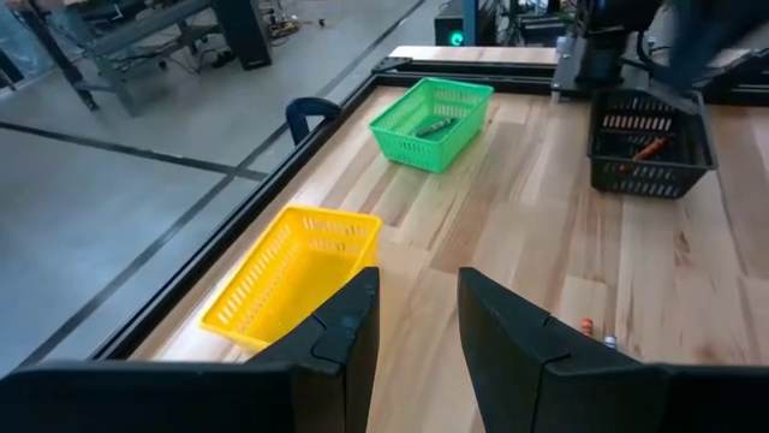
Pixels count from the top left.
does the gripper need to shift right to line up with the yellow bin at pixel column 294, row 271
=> no
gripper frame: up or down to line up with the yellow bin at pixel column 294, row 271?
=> down
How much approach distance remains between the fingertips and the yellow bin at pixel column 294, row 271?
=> about 27.3 cm
